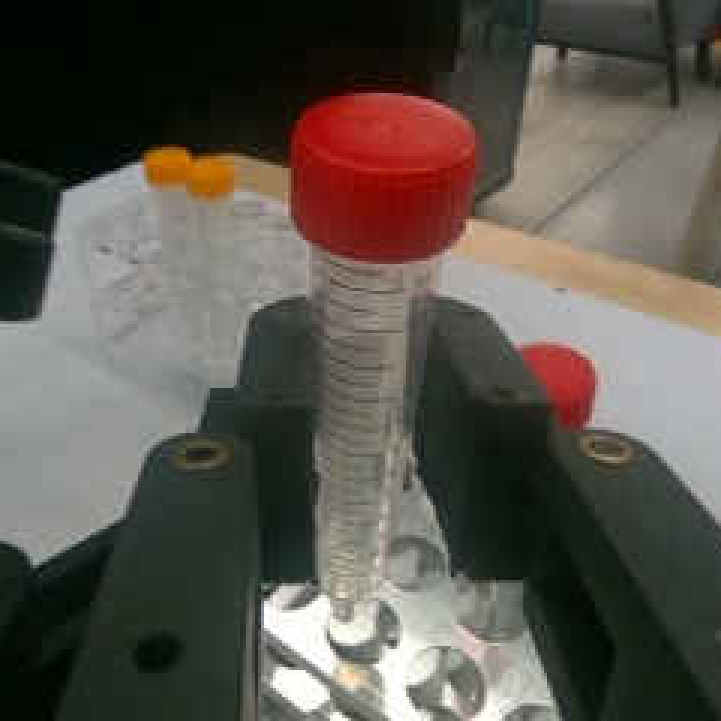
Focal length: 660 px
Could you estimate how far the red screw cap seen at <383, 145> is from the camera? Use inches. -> about 2.4 inches
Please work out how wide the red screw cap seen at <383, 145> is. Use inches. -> about 0.7 inches
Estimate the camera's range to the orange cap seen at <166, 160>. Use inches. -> about 11.2 inches
